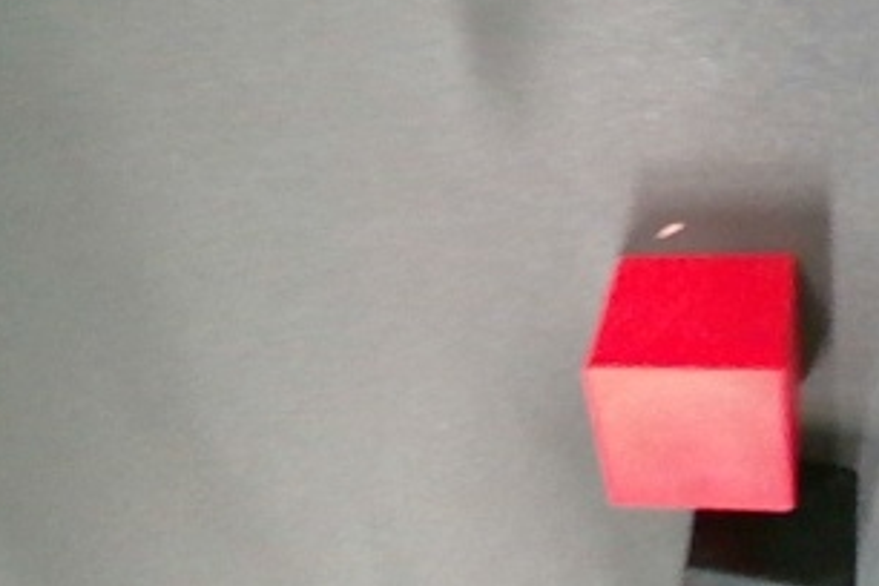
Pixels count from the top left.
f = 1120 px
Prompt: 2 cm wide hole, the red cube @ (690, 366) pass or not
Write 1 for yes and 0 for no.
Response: 0

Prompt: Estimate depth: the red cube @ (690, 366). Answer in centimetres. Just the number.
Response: 18.6

